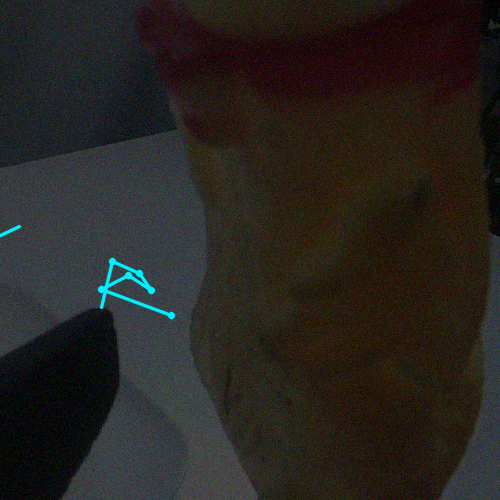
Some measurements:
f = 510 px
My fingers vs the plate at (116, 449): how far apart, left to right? left 13.1 centimetres
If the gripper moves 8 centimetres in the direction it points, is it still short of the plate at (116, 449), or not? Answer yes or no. yes
